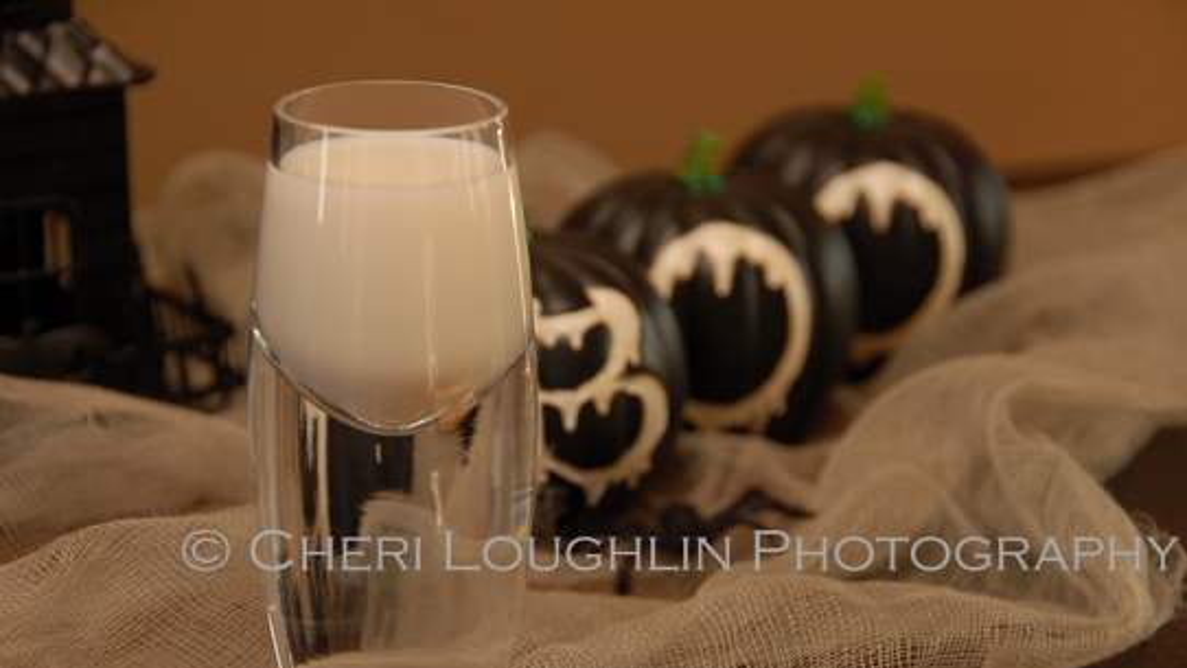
<question>The glass rim — real length?</question>
<answer>0.035 metres</answer>
<question>depth from camera for the glass rim</question>
<answer>0.323 metres</answer>
<question>How much distance separates the camera from the black painted pumpkin at (739, 288)?</question>
<answer>0.433 metres</answer>
